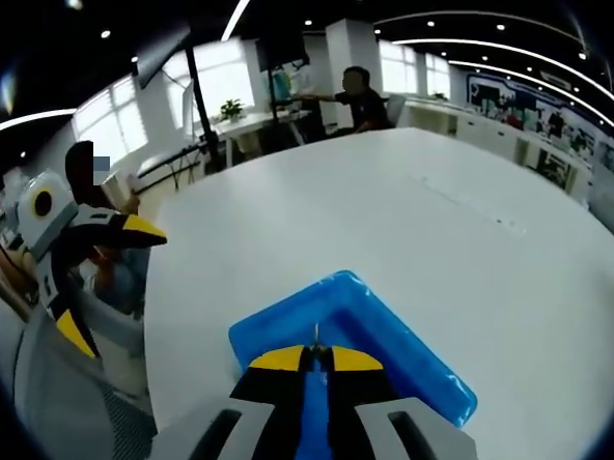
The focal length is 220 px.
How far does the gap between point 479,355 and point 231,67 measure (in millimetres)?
4381

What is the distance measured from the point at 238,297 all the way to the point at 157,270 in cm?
18.8

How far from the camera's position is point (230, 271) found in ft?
0.956

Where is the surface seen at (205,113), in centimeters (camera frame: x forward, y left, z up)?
(76.0, 42.6, 49.4)

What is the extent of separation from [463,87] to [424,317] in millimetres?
7320

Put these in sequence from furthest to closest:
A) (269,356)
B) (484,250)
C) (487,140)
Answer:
(487,140)
(484,250)
(269,356)

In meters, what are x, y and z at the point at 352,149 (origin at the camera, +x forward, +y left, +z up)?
(0.665, -0.143, 0.260)

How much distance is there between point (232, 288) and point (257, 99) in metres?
4.125

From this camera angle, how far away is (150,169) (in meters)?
0.600

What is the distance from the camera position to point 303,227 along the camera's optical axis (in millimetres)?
351

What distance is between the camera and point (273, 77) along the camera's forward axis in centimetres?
145.8

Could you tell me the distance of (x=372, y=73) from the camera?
3352 mm

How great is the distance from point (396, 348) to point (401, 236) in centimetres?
18.7

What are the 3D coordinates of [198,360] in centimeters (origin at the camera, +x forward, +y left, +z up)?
(18.5, 11.8, -13.7)

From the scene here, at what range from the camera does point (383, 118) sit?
1601mm

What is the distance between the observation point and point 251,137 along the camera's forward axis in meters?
2.544

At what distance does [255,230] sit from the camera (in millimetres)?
363

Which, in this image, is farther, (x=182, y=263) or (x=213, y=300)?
(x=182, y=263)

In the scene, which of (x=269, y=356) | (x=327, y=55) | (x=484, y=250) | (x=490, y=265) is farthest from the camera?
(x=327, y=55)

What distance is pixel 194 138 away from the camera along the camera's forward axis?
669mm

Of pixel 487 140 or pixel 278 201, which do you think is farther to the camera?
pixel 487 140

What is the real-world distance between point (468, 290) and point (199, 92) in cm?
101.9

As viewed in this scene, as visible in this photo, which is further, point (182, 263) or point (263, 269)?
point (182, 263)
